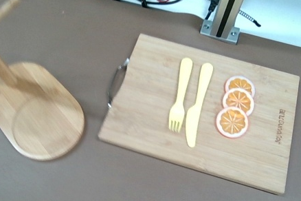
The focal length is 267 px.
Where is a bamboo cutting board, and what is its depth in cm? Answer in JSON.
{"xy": [154, 117], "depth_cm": 47.9}
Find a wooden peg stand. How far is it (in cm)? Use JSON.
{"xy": [38, 117], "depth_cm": 48.4}
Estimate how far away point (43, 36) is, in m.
0.559
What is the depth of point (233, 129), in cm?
47.0
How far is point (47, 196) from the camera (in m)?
0.444
